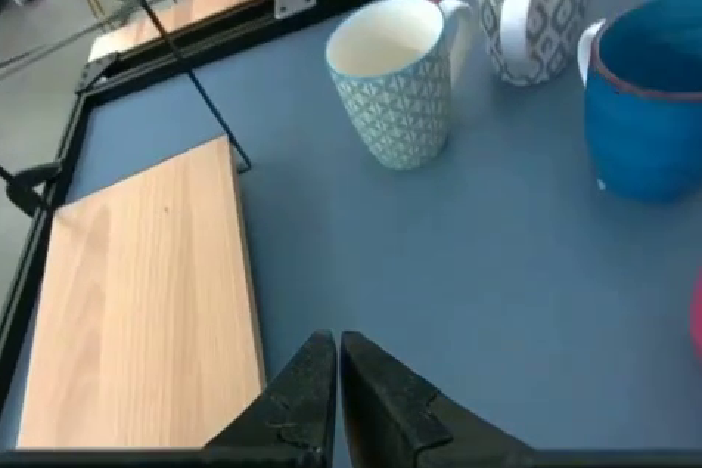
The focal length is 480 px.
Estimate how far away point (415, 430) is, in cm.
6.2
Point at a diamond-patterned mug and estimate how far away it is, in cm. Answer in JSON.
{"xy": [395, 77], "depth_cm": 30.6}
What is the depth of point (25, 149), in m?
2.378
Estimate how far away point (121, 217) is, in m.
0.430
